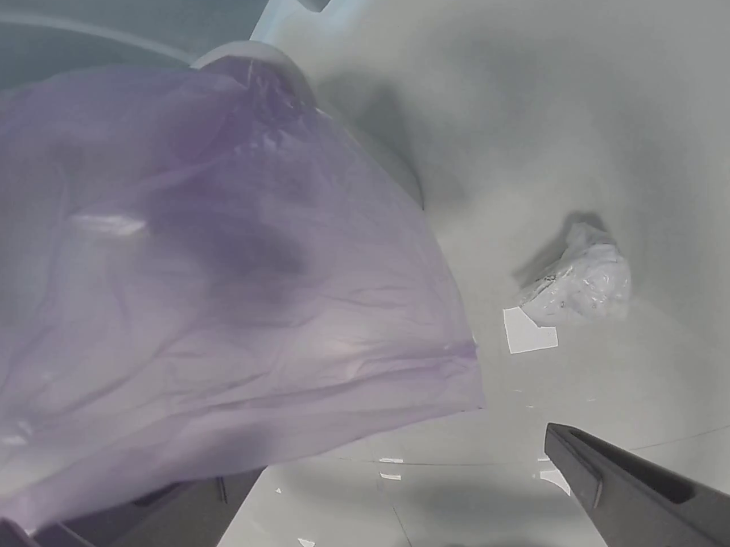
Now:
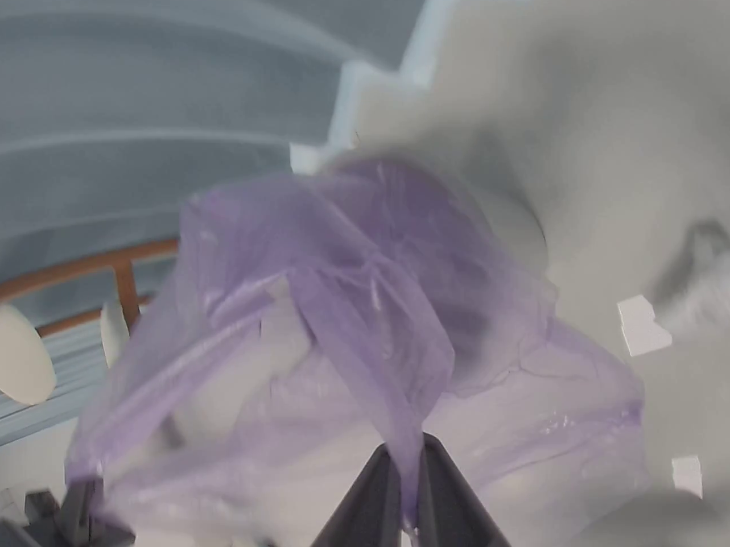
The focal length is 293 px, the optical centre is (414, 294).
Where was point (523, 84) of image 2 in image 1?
[440, 50]
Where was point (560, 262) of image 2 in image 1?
[434, 231]
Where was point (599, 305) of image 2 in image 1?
[467, 279]
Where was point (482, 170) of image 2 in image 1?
[376, 125]
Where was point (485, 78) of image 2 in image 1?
[405, 37]
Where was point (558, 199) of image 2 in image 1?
[444, 167]
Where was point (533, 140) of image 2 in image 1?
[433, 105]
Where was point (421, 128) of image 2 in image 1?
[329, 73]
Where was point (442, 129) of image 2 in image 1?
[349, 77]
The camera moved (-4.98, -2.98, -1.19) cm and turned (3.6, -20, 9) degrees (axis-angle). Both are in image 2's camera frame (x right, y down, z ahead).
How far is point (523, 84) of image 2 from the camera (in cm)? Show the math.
Match in image 1: (440, 50)
Lens distortion: too large to triangulate
Depth by eye: about 32.0 cm
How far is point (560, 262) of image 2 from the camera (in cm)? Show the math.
Match in image 1: (434, 231)
Lens distortion: too large to triangulate
Depth by eye: about 35.4 cm
